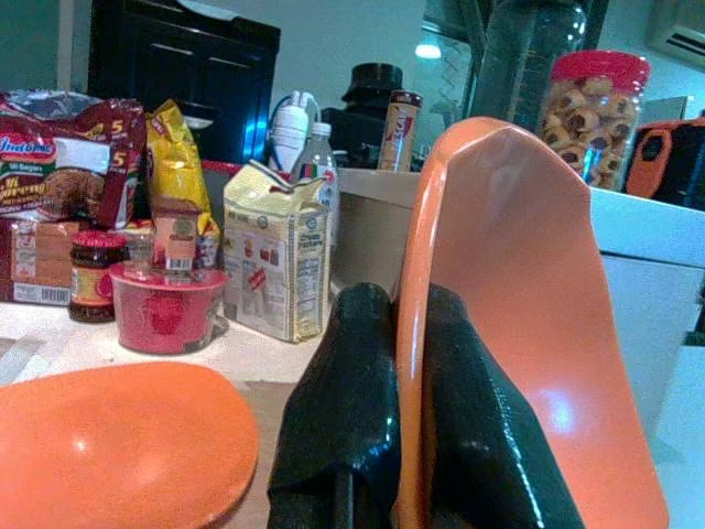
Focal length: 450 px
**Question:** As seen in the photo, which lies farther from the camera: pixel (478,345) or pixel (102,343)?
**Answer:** Pixel (102,343)

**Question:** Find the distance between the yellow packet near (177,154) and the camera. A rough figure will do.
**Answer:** 571 mm

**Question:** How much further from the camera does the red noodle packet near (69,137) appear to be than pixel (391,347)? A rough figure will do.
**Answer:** 451 mm

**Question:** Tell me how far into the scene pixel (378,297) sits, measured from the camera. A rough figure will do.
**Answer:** 85 mm

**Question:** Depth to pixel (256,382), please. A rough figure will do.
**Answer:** 469 mm

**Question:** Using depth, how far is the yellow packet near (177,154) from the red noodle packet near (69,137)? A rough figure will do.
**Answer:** 120 mm

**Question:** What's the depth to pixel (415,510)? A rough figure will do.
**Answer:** 62 mm

